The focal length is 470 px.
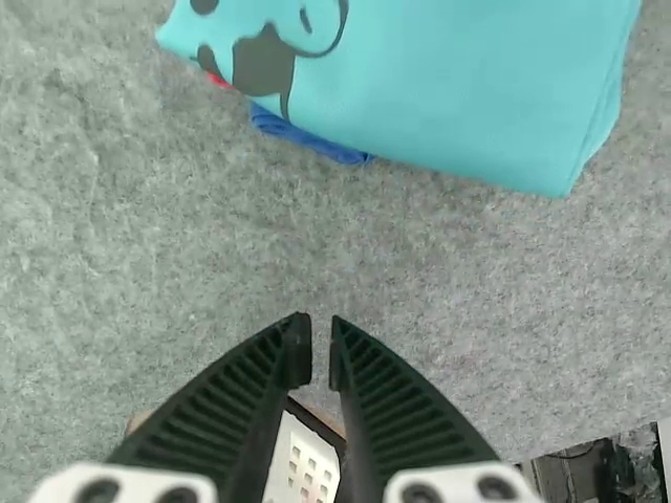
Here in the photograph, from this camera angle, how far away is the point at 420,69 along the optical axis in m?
0.15

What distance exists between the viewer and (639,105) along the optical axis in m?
0.22

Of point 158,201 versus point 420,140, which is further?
point 158,201

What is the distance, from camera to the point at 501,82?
14.6cm

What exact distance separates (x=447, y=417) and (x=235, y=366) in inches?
1.86

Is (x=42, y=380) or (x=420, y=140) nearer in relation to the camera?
(x=420, y=140)

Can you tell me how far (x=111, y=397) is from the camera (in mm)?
246

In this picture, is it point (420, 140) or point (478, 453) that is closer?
point (478, 453)

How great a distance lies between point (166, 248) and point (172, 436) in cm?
15.4

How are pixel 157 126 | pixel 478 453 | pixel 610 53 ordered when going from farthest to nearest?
pixel 157 126 > pixel 610 53 > pixel 478 453

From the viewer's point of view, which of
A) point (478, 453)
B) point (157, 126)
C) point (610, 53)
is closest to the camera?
point (478, 453)

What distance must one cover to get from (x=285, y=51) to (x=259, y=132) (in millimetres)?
67

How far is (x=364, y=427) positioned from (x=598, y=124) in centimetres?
11.5

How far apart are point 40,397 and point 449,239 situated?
223 mm

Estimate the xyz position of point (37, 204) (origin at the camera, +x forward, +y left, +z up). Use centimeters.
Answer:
(22.0, 13.6, 2.0)

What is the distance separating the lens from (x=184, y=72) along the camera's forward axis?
20.8 cm

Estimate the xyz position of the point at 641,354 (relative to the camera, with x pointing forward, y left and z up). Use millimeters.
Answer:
(251, -163, -56)

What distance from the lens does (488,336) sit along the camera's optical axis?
0.24 m

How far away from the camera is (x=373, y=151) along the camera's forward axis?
16.5 cm

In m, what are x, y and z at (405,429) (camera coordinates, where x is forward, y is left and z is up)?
(0.091, -0.014, -0.034)

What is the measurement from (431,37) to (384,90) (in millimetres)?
21

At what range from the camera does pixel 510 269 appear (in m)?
0.24

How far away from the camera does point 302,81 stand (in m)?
0.15
